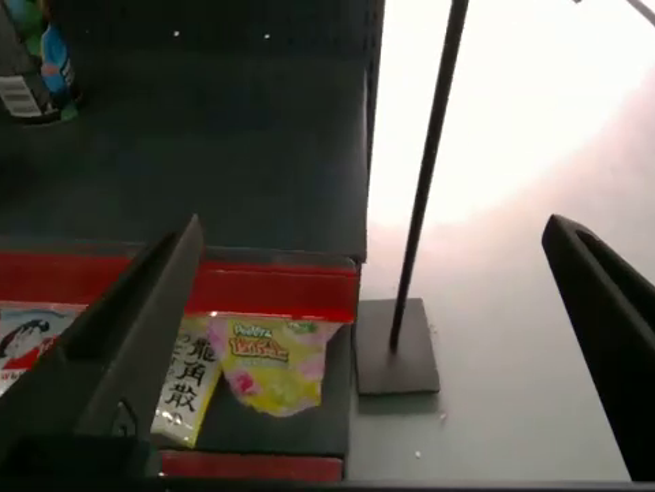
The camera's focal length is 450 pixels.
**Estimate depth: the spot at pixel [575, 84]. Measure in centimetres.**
197.9 cm

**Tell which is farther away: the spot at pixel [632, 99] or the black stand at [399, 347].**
the spot at pixel [632, 99]

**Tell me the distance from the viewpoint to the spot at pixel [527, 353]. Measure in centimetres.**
121.6 cm

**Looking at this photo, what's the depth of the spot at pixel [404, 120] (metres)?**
1.841 m

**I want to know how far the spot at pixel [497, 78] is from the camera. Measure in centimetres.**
200.5 cm

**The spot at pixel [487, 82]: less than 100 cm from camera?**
no

